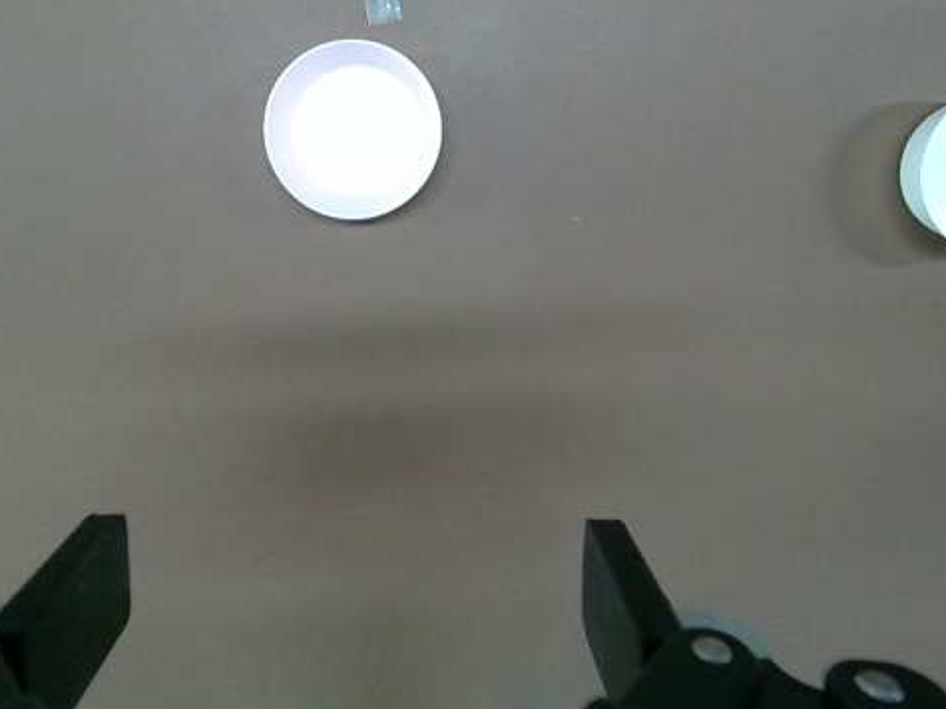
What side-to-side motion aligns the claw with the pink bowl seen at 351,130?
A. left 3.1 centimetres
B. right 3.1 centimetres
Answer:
A
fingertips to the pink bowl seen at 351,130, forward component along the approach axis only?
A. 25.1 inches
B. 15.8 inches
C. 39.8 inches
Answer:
B
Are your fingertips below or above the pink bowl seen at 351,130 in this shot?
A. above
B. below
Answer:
B
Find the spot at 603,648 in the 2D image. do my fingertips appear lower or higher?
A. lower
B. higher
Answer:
B
